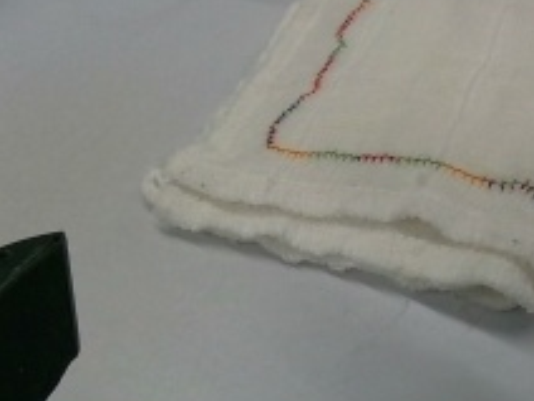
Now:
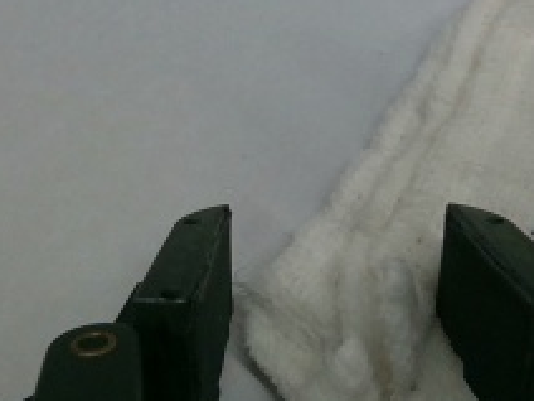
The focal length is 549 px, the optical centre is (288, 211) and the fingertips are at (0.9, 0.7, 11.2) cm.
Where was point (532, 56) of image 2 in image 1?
[310, 29]
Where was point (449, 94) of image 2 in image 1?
[263, 60]
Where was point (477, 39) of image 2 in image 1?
[280, 31]
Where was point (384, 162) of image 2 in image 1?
[238, 99]
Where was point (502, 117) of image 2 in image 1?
[286, 61]
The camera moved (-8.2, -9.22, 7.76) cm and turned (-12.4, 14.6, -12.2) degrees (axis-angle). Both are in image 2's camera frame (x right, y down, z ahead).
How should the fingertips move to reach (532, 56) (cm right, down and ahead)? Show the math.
Same point in image 1: (310, 29)
Lens distortion: small
Corrected for the turn = (310, 29) rotated by (12.4, -14.6, 12.2) degrees = (221, -125)
Parallax in x = 221 − 532 = -311 px
Pixels from centre = 221 − 288 = -67 px
Depth = (focal length × move right − pixels from centre × move ahead) / parallax = (549 × (-8.2) − (-67) × 7.76) / (-311) = (-4501.8 − (-519.92)) / (-311) = -3981.88 / (-311) = 12.8 cm
Right of the camera = (x − centre x) × depth / focal length = (532 − 288) × 12.8 / 549 = 5.7 cm
Down from the camera = (y − centre y) × depth / focal length = (56 − 211) × 12.8 / 549 = -3.6 cm
From the fingertips = (right, down, depth) − fingertips = (5.7, -3.6, 12.8) − (0.9, 0.7, 11.2) = (4.8, -4.3, 1.6) cm
Between the fingers? no
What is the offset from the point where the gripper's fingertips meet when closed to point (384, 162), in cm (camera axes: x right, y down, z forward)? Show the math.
Same point in image 1: (238, 99)
Lens distortion: small
Corrected for the turn = (238, 99) rotated by (12.4, -14.6, 12.2) degrees = (124, -68)
Parallax in x = 124 − 384 = -260 px
Pixels from centre = 124 − 288 = -164 px
Depth = (focal length × move right − pixels from centre × move ahead) / parallax = (549 × (-8.2) − (-164) × 7.76) / (-260) = (-4501.8 − (-1272.64)) / (-260) = -3229.16 / (-260) = 12.4 cm
Right of the camera = (x − centre x) × depth / focal length = (384 − 288) × 12.4 / 549 = 2.2 cm
Down from the camera = (y − centre y) × depth / focal length = (162 − 211) × 12.4 / 549 = -1.1 cm
From the fingertips = (right, down, depth) − fingertips = (2.2, -1.1, 12.4) − (0.9, 0.7, 11.2) = (1.3, -1.8, 1.2) cm
Between the fingers? no
